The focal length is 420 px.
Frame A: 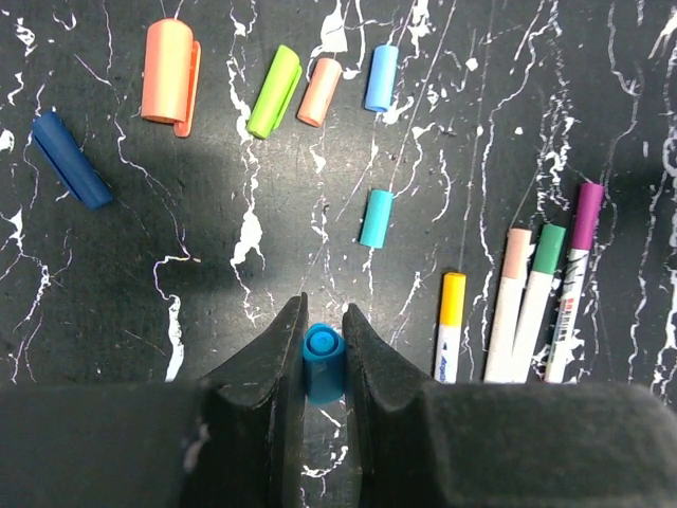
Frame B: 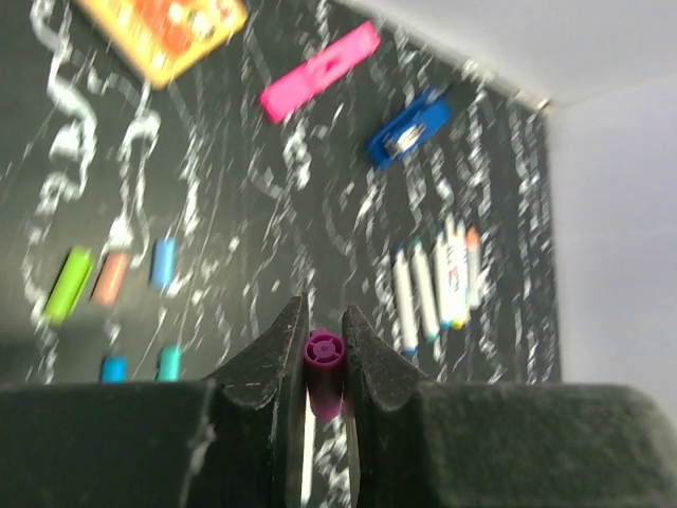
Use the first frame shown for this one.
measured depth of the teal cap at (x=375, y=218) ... 22 centimeters
